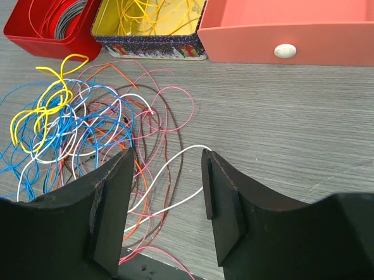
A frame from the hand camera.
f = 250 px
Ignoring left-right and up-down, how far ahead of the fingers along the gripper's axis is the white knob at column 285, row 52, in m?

approx. 0.145 m

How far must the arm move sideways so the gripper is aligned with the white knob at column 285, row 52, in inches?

4.7 in right

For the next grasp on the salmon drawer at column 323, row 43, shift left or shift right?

right

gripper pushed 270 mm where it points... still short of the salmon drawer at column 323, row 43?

no

